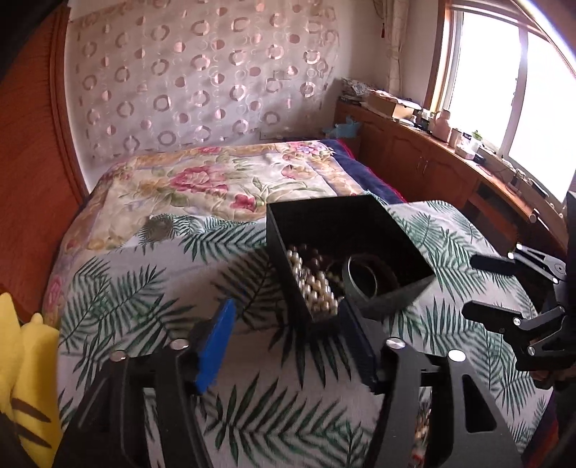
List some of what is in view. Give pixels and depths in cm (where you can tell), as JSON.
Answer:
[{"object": "palm-print cloth", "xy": [143, 288], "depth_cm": 19.6}, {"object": "black box", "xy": [378, 223], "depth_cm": 23.8}, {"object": "dark bangle", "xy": [364, 279]}]

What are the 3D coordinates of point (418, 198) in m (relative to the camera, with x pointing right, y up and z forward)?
(0.921, 0.325, 1.337)

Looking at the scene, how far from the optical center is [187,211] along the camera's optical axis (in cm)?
72.3

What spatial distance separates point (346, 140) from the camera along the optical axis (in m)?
1.642

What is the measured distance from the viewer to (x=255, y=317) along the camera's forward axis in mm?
191

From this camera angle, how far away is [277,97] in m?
1.623

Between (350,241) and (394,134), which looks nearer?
(350,241)

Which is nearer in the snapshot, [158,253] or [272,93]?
[158,253]

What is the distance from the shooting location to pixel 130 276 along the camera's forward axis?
20.3 centimetres

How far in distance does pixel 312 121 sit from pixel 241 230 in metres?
1.994

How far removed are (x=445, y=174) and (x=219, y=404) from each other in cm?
151.0

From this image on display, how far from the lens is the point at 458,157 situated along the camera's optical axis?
0.952 m

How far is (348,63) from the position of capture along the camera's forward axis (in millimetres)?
1533

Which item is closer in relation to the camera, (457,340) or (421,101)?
(457,340)

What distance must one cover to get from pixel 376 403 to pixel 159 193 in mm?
972

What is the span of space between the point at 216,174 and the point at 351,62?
1.818m

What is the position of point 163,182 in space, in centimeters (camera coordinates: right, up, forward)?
(-57.1, 28.8, 87.1)

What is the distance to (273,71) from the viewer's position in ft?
4.715
